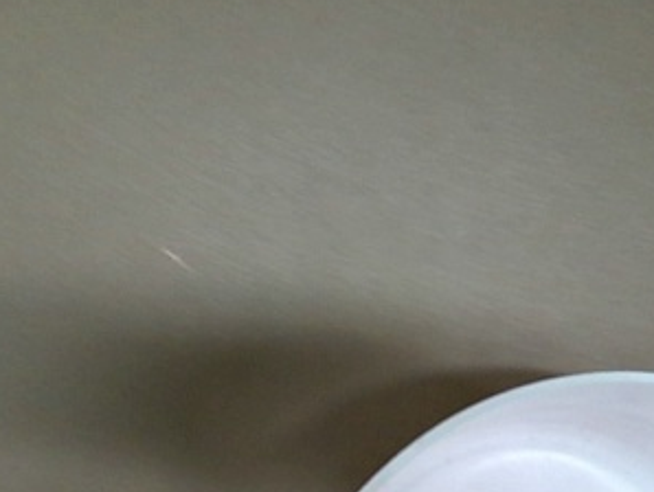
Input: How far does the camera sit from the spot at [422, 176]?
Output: Around 0.177 meters.
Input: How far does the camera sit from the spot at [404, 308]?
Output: Around 0.176 meters.
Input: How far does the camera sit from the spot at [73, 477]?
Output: Around 0.174 meters.
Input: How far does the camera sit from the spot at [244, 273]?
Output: Around 0.176 meters.
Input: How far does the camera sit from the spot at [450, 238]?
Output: Around 0.176 meters.
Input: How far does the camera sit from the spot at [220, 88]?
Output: Around 0.179 meters.
